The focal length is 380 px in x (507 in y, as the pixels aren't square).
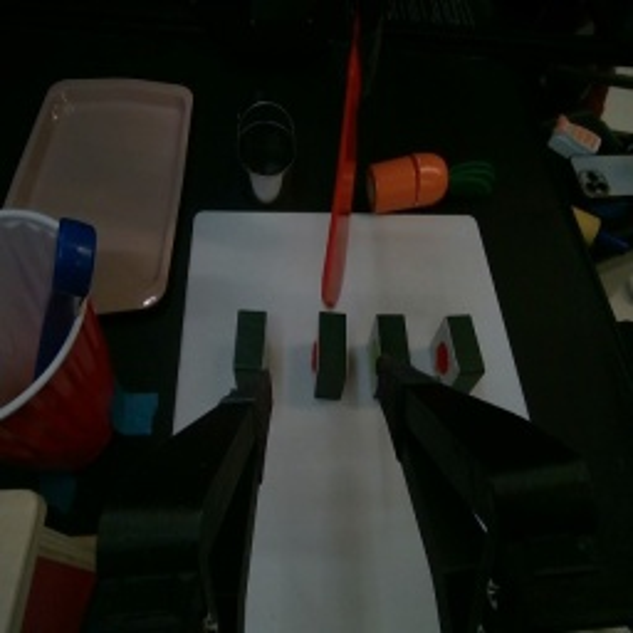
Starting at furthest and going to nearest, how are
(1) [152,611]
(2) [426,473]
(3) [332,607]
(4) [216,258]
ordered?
1. (4) [216,258]
2. (3) [332,607]
3. (2) [426,473]
4. (1) [152,611]

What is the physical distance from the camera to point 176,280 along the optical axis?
35.3cm

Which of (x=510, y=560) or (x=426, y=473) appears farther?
(x=426, y=473)

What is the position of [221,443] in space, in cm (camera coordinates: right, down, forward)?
(-2.3, 2.2, 8.9)

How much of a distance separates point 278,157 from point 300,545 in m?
0.272

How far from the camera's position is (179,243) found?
1.217ft

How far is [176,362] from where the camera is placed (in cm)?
31.8

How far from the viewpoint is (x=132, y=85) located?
0.454m

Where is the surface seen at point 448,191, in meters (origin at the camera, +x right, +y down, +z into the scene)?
(0.142, -0.103, 0.414)

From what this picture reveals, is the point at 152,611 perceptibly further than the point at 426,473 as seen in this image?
No

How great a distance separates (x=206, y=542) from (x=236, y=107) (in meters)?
0.457

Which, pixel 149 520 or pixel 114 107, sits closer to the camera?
pixel 149 520

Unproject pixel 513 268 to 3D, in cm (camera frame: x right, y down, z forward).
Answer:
(19.7, -3.8, 38.4)

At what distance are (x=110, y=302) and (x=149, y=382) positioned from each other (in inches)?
2.79

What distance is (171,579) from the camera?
69mm

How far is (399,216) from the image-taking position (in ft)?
1.323

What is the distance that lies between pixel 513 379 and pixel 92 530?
1.115 feet

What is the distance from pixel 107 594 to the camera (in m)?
0.068

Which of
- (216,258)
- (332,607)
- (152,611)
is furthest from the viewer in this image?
(216,258)

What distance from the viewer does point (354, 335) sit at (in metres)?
0.339

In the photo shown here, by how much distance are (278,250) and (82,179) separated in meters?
0.218

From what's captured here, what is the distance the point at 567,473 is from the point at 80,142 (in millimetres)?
498

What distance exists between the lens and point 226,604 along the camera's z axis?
3.83 inches
